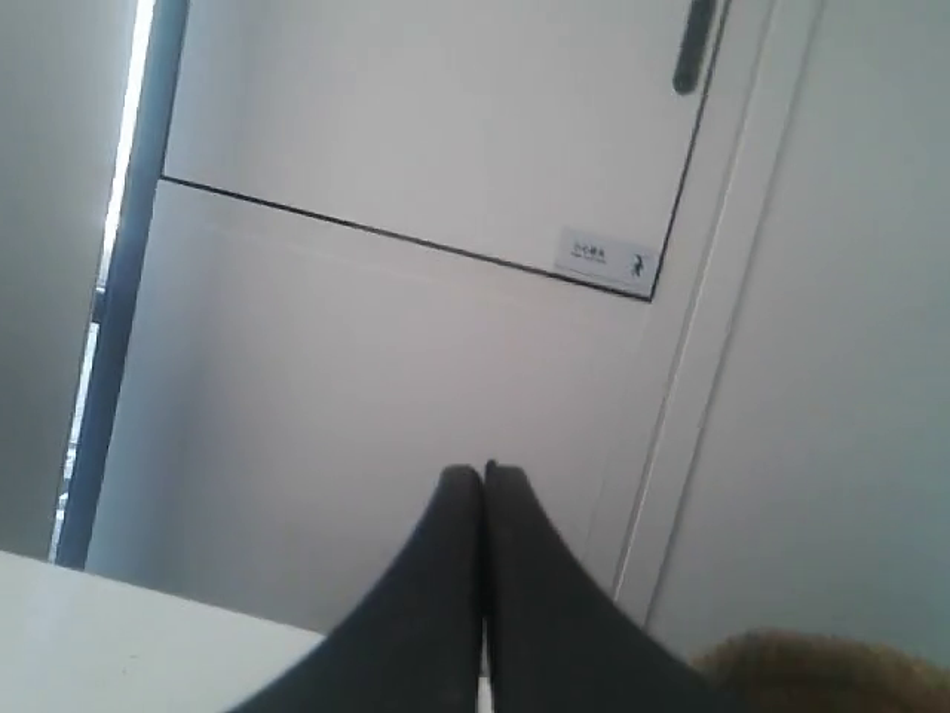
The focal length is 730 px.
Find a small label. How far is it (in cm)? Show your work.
Pixel: (603, 257)
Edge pixels: (558, 250), (655, 276)
Span in the image = sqrt((655 - 558)^2 + (276 - 250)^2) = 100 px
Real span ≈ 15.6 cm
Distance = focal length * real span / span in the image = 730 * 15.6 / 100 = 113.9 cm
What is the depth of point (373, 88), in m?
1.159
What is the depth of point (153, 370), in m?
1.204
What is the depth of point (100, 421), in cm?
119.0
